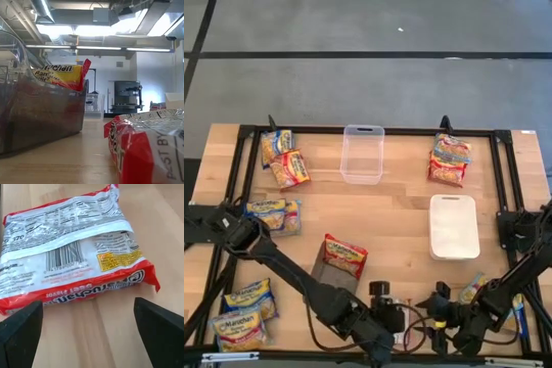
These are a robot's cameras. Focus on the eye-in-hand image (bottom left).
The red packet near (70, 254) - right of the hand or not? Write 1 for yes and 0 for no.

0

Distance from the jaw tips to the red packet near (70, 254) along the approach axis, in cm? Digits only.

3

